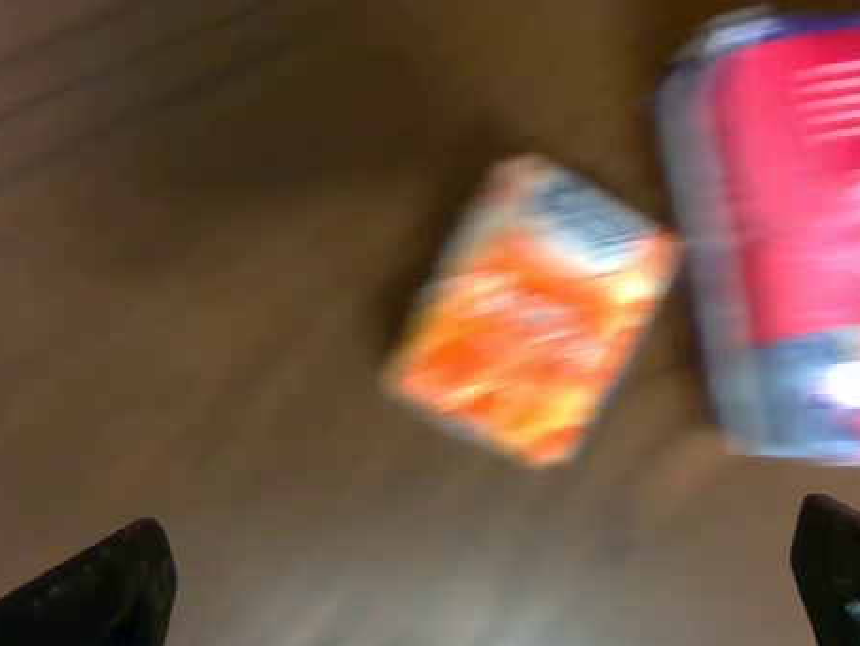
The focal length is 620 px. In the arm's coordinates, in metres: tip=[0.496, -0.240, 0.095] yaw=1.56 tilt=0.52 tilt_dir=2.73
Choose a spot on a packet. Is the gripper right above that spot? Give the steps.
Packet: pixel (535, 309)
Spot straight below the gripper: (399, 463)
Offset right in the image ~ 0.033 m
Offset up in the image ~ 0.046 m
Image right, in the arm's axes = (cos(yaw), sin(yaw)) = (cos(1.56), sin(1.56)) = (0.011, 1.000)
Image up, in the arm's axes = (-sin(yaw), cos(yaw)) = (-1.000, 0.011)
Move = offset right * image right + offset up * image up = 0.033 * (0.011, 1.000) + 0.046 * (-1.000, 0.011) = (-0.046, 0.034) m
New position = tip + move = (0.496, -0.240) + (-0.046, 0.034) = (0.450, -0.206) m
Distance to move = sqrt((-0.046)**2 + 0.034**2) = 0.057 m
Lined up (within 0.02 m)? 0.057 >= 0.02, so no
